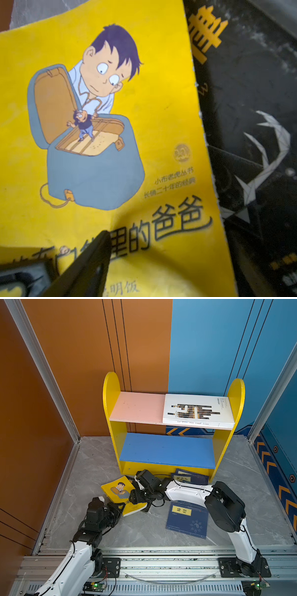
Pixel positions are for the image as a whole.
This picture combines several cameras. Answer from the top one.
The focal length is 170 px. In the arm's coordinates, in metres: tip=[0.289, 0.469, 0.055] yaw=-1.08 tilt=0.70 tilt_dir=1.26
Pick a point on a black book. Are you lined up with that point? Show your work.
Black book: at (296, 154)
Where the gripper would land if lowered vertically: (166, 239)
Gap right in the image ≈ 0.063 m
Gap up in the image ≈ 0.045 m
Image right, in the arm's axes = (cos(yaw), sin(yaw)) = (cos(-1.08), sin(-1.08)) = (0.471, -0.882)
Image up, in the arm's axes = (-sin(yaw), cos(yaw)) = (0.882, 0.471)
Move = gap right * image right + gap up * image up = 0.063 * (0.471, -0.882) + 0.045 * (0.882, 0.471) = (0.069, -0.034) m
New position = tip + move = (0.289, 0.469) + (0.069, -0.034) = (0.358, 0.435) m
Distance to move = sqrt(0.069^2 + (-0.034)^2) = 0.077 m
Lined up (within 0.02 m)? 0.077 >= 0.02, so no
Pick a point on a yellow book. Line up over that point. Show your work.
Yellow book: at (90, 128)
Where the gripper would land if lowered vertically: (166, 239)
Gap right in the image ≈ -0.048 m
Gap up in the image ≈ 0.060 m
Image right, in the arm's axes = (cos(yaw), sin(yaw)) = (cos(-1.08), sin(-1.08)) = (0.471, -0.882)
Image up, in the arm's axes = (-sin(yaw), cos(yaw)) = (0.882, 0.471)
Move = gap right * image right + gap up * image up = -0.048 * (0.471, -0.882) + 0.060 * (0.882, 0.471) = (0.030, 0.071) m
New position = tip + move = (0.289, 0.469) + (0.030, 0.071) = (0.319, 0.540) m
Distance to move = sqrt(0.030^2 + 0.071^2) = 0.077 m
Lined up already (within 0.02 m)? 0.077 >= 0.02, so no
